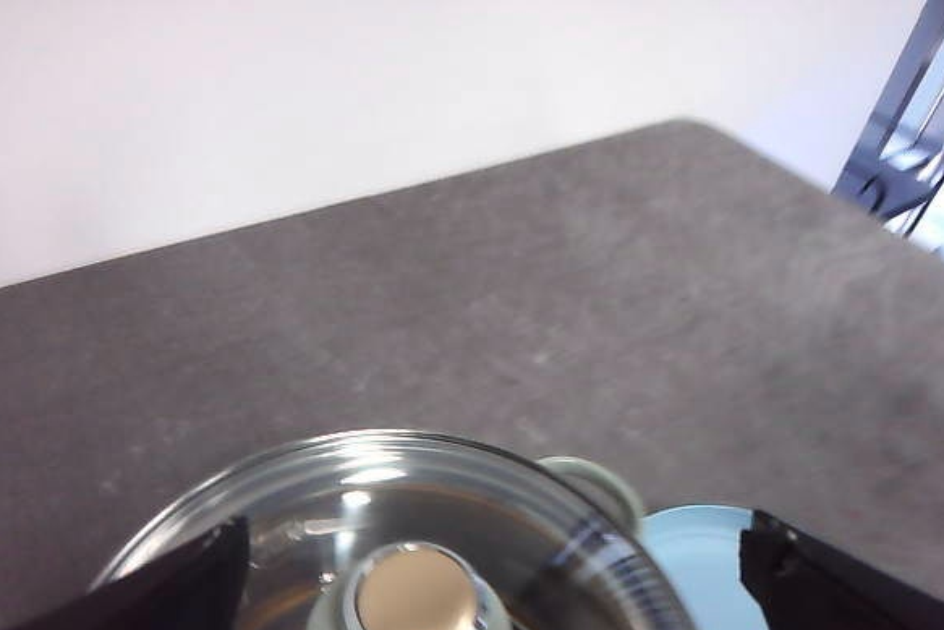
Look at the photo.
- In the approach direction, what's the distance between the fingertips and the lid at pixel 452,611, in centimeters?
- About 8.3 centimeters.
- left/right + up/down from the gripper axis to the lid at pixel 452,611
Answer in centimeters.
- Move 1.5 centimeters left and 7.9 centimeters down.
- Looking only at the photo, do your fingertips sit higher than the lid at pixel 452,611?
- Yes.
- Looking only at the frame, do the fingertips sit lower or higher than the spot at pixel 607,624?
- In the frame, the fingertips appear higher than the spot at pixel 607,624.
